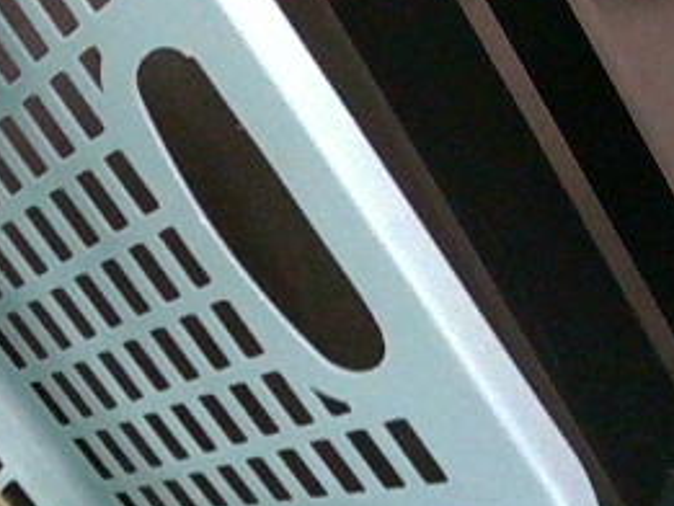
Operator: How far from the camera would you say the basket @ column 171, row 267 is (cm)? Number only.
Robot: 31.5
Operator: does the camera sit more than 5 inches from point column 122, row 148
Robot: Yes
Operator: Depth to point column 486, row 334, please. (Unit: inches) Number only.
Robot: 12.0
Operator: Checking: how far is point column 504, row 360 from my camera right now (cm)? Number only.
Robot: 30.7
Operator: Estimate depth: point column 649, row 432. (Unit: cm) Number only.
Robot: 64.4
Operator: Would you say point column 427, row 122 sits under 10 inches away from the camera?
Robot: No
